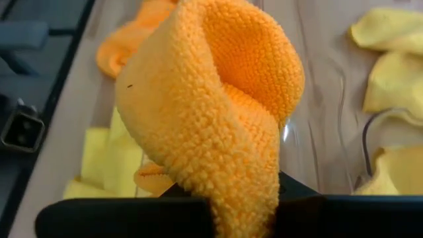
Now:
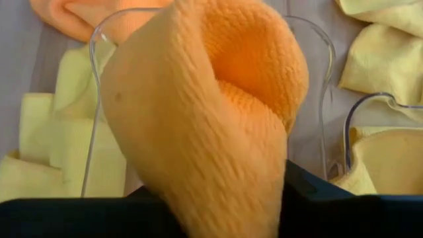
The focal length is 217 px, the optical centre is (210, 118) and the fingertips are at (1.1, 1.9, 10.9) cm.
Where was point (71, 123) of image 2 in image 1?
[124, 149]
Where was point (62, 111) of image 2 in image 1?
[116, 141]
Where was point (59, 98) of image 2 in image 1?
[114, 130]
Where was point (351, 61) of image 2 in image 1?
[372, 86]
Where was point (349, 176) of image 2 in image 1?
[372, 183]
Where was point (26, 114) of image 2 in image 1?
[87, 145]
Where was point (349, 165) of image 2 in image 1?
[370, 174]
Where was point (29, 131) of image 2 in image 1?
[89, 159]
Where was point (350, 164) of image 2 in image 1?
[372, 173]
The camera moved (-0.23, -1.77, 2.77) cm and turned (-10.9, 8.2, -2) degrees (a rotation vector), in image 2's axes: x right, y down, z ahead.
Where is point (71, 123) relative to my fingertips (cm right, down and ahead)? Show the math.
Same point in image 1: (124, 149)
Lens distortion: small
With the camera's turn undone = (124, 149) rotated by (10.9, -8.2, 2) degrees = (86, 104)
Parallax in y = 104 - 123 = -19 px
Pixels from centre = 104 - 118 = -14 px
Depth = (focal length · move down - pixels from centre · move ahead) / parallax = (217 · (-1.77) - (-14) · 2.77) / (-19) = (-384.09 - (-38.78)) / (-19) = -345.31 / (-19) = 18.2 cm
Right of the camera = (x - centre x) · depth / focal length = (71 - 210) · 18.2 / 217 = -11.7 cm
Down from the camera = (y - centre y) · depth / focal length = (123 - 118) · 18.2 / 217 = 0.4 cm
From the fingertips = (right, down, depth) - fingertips = (-11.7, 0.4, 18.2) - (1.1, 1.9, 10.9) = (-12.8, -1.5, 7.3) cm
Between the fingers? no
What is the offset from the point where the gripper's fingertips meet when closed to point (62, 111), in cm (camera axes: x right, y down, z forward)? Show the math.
Same point in image 1: (116, 141)
Lens distortion: small, but there's too little parallax to triangulate reliably
Depth by eye ≈ 20.7 cm
Right of the camera ≈ -14.3 cm
Down from the camera ≈ -0.6 cm
From the fingertips = (right, down, depth) - fingertips = (-14.3, -0.6, 20.7) - (1.1, 1.9, 10.9) = (-15.4, -2.5, 9.8) cm
Between the fingers? no
